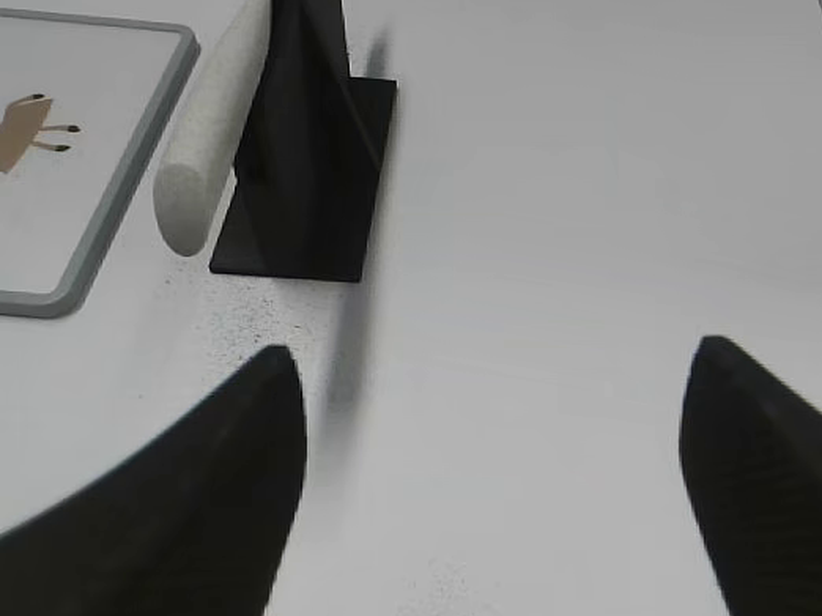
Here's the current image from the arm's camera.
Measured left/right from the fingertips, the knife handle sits 9.9 cm left.
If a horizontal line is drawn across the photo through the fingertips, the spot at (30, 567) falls below it.
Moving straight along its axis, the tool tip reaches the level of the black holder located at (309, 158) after 28.6 cm.
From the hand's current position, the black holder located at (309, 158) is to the left.
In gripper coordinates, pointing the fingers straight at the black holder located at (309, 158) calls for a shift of 9.3 cm left and 5.2 cm down.
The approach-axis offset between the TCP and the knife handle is 14.5 cm.
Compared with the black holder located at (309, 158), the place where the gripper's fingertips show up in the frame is lower.
